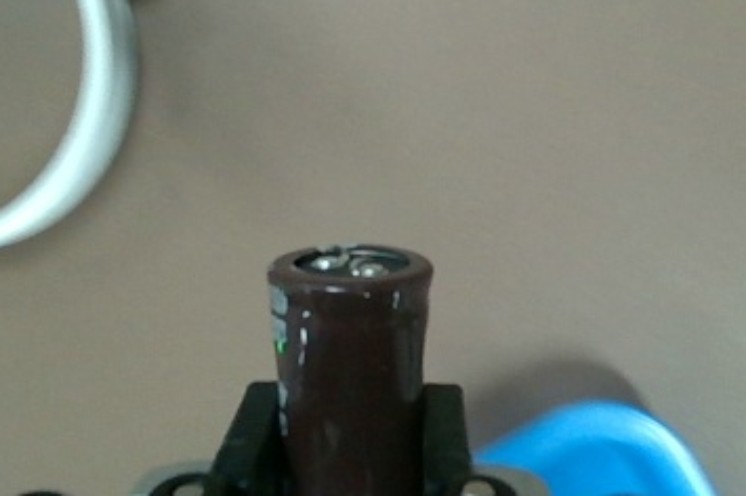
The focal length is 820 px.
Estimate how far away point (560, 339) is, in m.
0.34
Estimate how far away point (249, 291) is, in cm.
34.5
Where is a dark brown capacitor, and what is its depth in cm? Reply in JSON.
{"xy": [347, 301], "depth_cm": 13.1}
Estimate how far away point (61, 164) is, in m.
0.33
